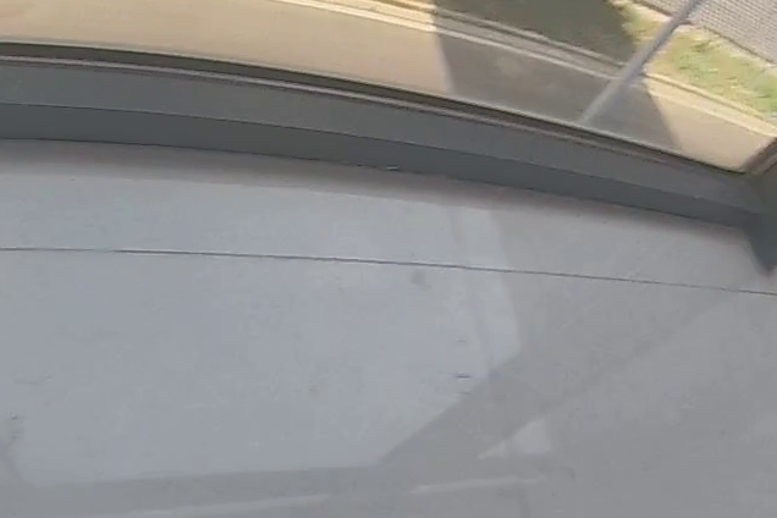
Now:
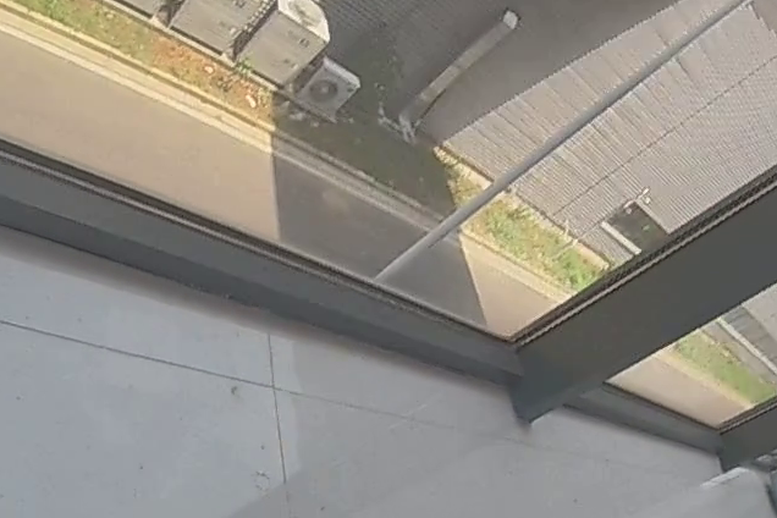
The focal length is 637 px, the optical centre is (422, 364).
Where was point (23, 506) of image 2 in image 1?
[178, 460]
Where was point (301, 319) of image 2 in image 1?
[486, 181]
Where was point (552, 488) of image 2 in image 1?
out of view
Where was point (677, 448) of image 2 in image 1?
out of view
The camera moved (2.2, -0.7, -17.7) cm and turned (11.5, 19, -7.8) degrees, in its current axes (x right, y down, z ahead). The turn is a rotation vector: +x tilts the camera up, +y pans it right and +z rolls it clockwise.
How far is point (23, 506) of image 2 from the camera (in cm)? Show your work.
Match in image 1: (178, 460)
Lens distortion: too large to triangulate
Depth by eye: about 60.0 cm
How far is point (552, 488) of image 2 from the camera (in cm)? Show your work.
Match in image 1: out of view, so can't triangulate
Depth by eye: about 143.4 cm
